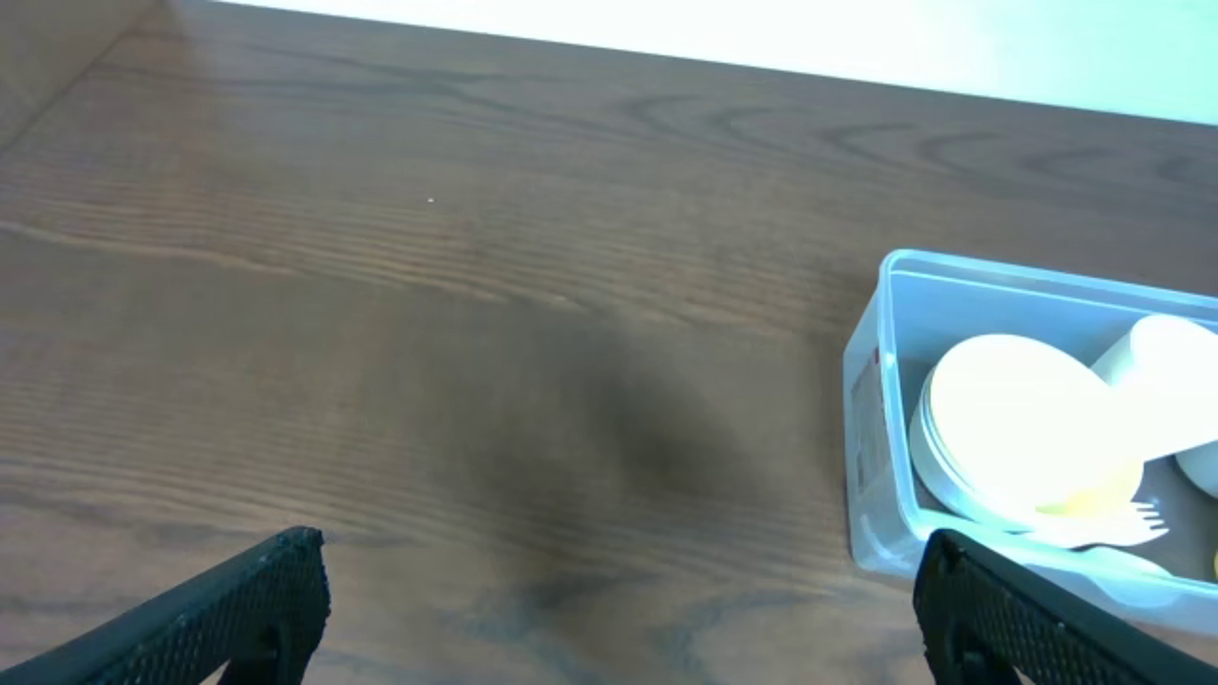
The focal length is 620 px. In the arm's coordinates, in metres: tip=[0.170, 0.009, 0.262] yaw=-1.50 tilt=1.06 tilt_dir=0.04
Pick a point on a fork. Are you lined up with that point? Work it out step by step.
Fork: at (1131, 526)
Going straight down, the gripper lands: below the picture
Offset right in the picture ≈ 0.338 m
Offset up in the picture ≈ 0.097 m
Picture right, in the arm's axes = (cos(yaw), sin(yaw)) = (cos(-1.50), sin(-1.50)) = (0.071, -0.997)
Picture up, in the arm's axes = (-sin(yaw), cos(yaw)) = (0.997, 0.071)
Move = offset right × picture right + offset up × picture up = 0.338 × (0.071, -0.997) + 0.097 × (0.997, 0.071) = (0.121, -0.330) m
New position = tip + move = (0.170, 0.009) + (0.121, -0.330) = (0.291, -0.321) m
Length of the move = √(0.121² + (-0.330)²) = 0.351 m
Lined up (within 0.02 m)? 0.351 ≥ 0.02, so no
